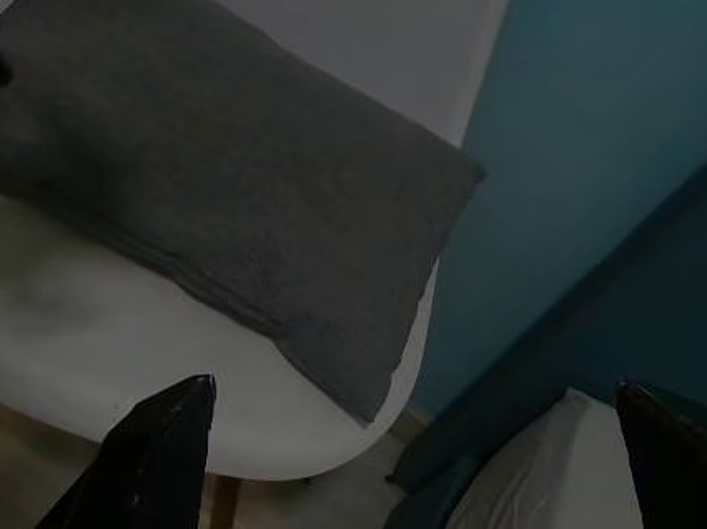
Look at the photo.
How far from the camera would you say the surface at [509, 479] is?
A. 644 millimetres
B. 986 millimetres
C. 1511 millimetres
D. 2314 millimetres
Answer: A
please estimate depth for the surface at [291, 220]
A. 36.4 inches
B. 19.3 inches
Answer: B
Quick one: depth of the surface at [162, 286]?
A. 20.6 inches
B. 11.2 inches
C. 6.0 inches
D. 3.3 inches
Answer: A
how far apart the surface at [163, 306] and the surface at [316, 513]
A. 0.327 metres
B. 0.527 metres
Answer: B
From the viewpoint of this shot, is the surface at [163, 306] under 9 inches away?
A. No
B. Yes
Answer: A
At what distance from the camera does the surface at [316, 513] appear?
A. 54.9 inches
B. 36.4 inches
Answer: B
